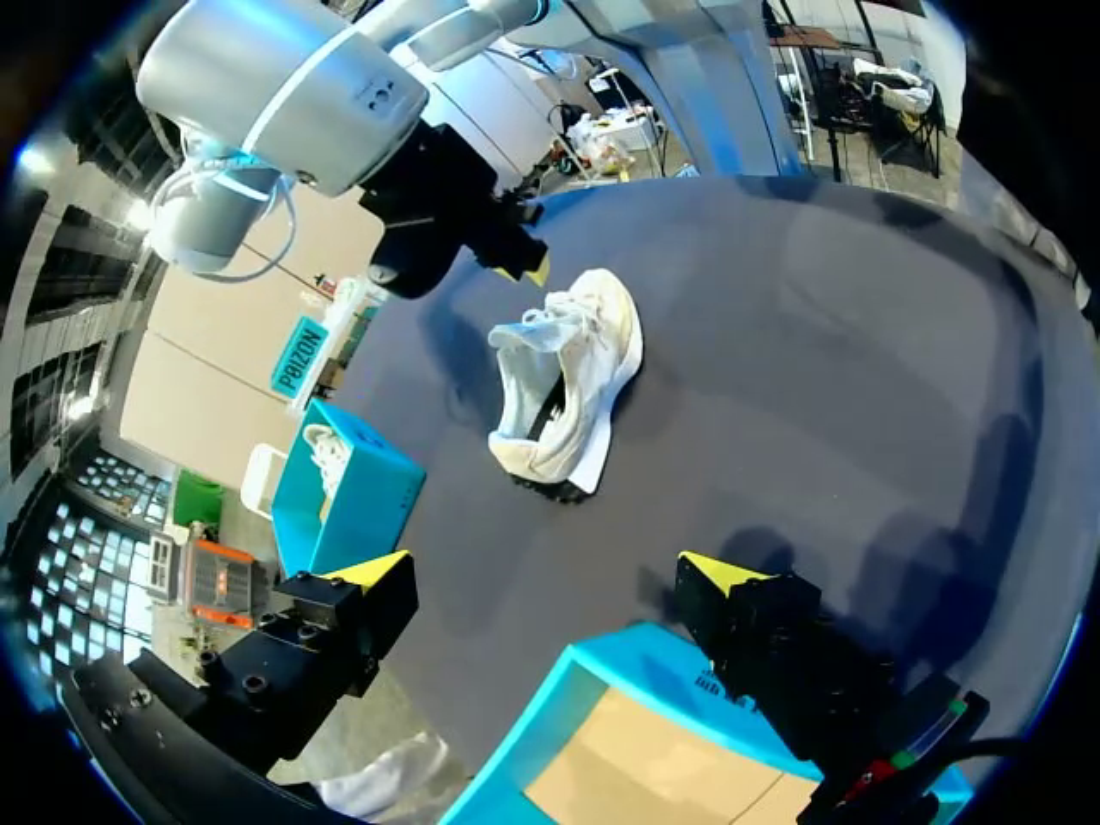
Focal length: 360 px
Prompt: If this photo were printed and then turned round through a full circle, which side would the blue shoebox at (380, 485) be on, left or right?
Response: Left.

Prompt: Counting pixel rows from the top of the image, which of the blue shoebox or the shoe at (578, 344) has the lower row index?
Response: The shoe.

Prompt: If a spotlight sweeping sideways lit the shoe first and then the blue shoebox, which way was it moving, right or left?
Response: Left.

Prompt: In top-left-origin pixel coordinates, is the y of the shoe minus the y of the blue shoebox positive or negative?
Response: Negative.

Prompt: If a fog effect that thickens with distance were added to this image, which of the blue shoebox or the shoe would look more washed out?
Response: The blue shoebox.

